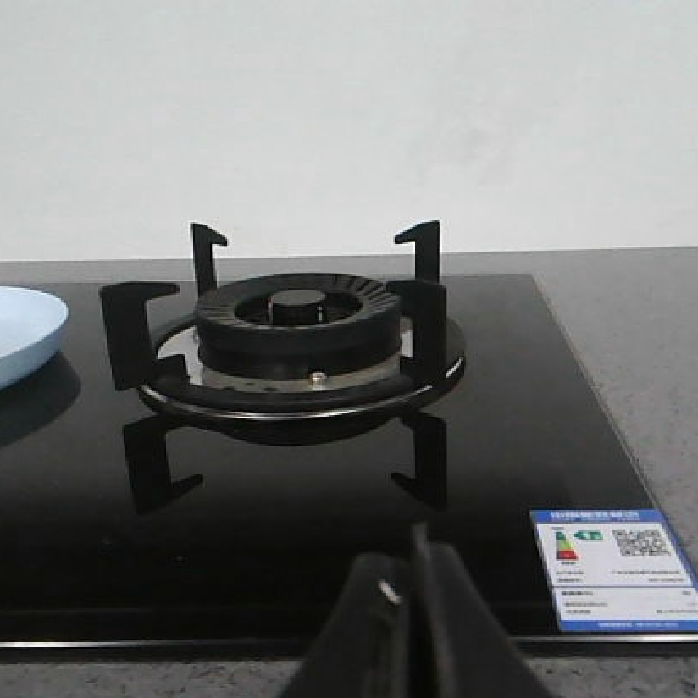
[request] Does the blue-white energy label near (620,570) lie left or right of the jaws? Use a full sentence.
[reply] In this image, the blue-white energy label near (620,570) sits on the gripper's right.
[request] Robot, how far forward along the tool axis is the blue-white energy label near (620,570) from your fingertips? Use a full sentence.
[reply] Only counting the approach direction, the blue-white energy label near (620,570) is forward of the fingertip plane by 13.0 centimetres.
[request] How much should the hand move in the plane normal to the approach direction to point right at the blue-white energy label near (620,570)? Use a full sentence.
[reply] The in-plane displacement from the gripper axis to the blue-white energy label near (620,570) amounts to 6.9 centimetres right and 7.6 centimetres down.
